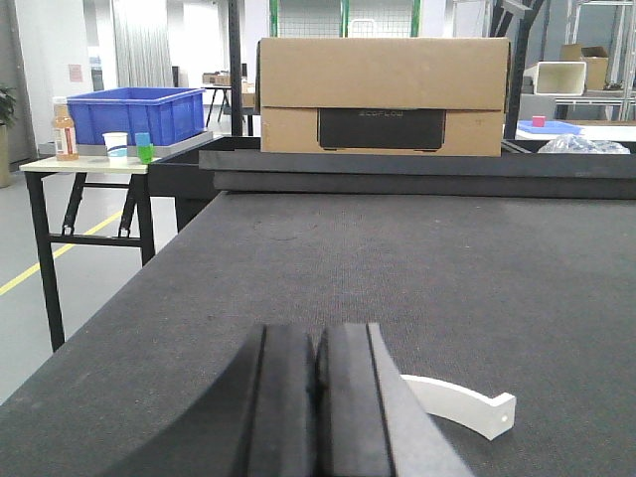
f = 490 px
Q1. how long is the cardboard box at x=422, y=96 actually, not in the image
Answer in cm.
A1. 46.3 centimetres

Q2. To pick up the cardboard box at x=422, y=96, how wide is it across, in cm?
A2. 21.3 centimetres

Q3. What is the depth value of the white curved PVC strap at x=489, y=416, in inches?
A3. 12.8 inches

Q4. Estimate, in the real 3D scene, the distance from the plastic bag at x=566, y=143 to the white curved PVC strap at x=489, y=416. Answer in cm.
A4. 163.5 centimetres

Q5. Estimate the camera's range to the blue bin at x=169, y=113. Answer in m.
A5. 1.602 metres

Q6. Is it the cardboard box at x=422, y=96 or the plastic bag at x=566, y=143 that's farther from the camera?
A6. The plastic bag

